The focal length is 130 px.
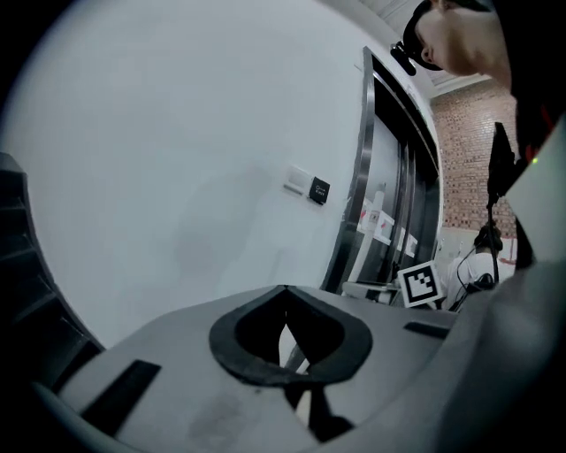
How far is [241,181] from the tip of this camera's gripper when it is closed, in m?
0.401

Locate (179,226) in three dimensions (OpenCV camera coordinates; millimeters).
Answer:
(-333, 4, 359)

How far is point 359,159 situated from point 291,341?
37.22 inches

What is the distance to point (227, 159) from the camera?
400 millimetres

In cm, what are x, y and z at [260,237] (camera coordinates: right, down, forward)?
(-8.3, 4.5, 46.1)

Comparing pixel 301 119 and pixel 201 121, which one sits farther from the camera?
pixel 301 119

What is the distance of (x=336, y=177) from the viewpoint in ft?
1.844

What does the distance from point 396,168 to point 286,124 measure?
4.231ft

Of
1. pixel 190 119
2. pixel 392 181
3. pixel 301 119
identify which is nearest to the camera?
pixel 190 119

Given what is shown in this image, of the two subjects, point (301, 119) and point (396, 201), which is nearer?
point (301, 119)

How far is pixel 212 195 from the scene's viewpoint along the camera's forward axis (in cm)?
39.4

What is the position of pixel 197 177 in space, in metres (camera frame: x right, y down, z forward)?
(-0.277, -0.153, 0.371)

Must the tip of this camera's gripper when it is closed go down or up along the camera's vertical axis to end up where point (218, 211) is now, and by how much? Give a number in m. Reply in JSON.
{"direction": "up", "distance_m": 0.098}

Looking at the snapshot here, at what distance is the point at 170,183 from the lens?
1.109 ft

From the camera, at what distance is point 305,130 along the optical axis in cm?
49.0

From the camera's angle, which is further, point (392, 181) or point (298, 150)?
point (392, 181)

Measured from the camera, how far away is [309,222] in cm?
53.0

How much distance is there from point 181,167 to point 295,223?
445 millimetres

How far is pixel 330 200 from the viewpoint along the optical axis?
0.560 metres

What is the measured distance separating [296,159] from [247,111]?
269mm

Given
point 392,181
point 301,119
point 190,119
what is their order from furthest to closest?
point 392,181 → point 301,119 → point 190,119

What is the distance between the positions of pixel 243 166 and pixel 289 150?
0.189 metres

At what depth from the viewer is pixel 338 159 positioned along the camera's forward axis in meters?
0.560

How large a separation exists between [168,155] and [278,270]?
22.11 inches

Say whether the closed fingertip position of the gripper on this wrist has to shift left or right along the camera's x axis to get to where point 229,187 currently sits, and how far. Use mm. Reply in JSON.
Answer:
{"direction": "left", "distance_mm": 188}

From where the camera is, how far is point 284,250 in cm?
49.8

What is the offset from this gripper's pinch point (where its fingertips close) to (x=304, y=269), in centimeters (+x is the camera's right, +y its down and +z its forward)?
(7.7, 13.3, 42.7)
